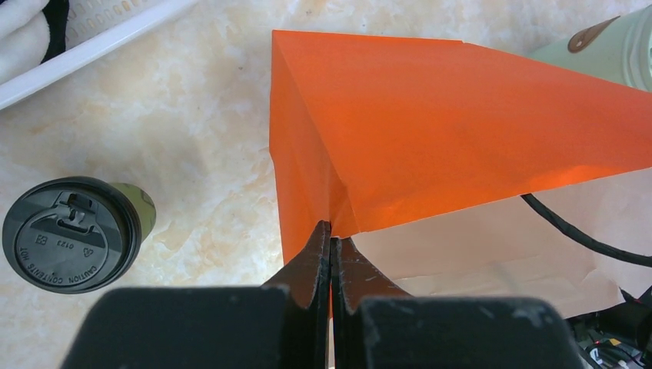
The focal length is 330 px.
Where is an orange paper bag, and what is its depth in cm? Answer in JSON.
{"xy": [427, 128], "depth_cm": 16.0}
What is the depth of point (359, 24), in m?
0.391
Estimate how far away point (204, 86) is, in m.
0.361
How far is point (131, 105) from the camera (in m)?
0.347
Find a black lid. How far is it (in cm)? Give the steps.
Location: (71, 230)
Edge pixels: (63, 178), (79, 292)
Apparent size = sqrt((79 - 63)**2 + (292 - 178)**2) = 115 px
Actual size ~ 8.7 cm
Depth = focal length * actual size / apparent size = 330 * 8.7 / 115 = 25.0 cm
